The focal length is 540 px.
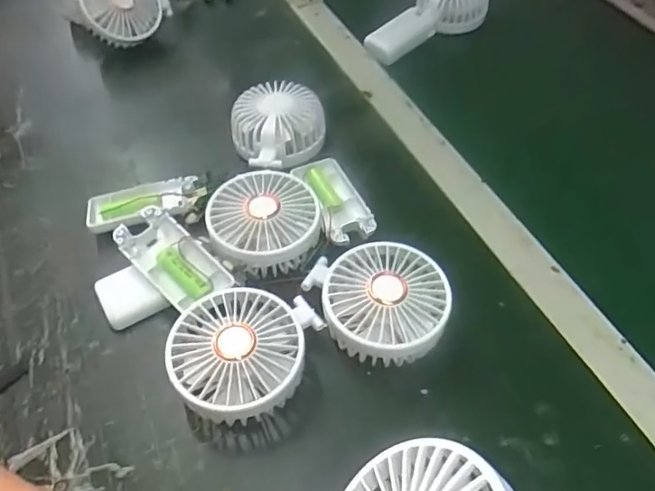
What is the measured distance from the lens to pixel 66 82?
0.670 metres

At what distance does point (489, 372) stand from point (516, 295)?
0.226 feet

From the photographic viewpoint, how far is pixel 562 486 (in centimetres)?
33.2

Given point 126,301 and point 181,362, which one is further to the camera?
point 126,301

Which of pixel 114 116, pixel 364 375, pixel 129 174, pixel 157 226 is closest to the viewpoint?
pixel 364 375

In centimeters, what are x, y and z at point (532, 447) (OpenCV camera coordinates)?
(13.1, 12.9, 34.7)

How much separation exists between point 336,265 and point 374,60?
0.313 m

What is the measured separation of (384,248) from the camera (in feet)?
1.324

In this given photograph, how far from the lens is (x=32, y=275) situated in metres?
0.431

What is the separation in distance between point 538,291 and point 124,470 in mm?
319

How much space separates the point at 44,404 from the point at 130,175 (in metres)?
0.225

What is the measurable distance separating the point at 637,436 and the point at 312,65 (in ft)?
1.567

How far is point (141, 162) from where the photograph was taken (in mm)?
522

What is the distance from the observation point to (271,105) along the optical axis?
0.502 m

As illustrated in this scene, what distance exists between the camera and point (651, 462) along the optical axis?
0.343 m

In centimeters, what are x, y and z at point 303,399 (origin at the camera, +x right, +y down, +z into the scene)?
(-1.7, 10.6, 37.4)

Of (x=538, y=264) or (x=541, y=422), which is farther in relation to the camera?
(x=538, y=264)

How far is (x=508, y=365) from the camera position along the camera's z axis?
0.383 metres

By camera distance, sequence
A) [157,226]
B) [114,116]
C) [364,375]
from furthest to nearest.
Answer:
[114,116], [157,226], [364,375]

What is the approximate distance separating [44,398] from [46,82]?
0.461m

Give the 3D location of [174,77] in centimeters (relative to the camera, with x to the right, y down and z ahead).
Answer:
(-17.0, -18.7, 60.3)

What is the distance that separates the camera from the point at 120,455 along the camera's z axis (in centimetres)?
34.3
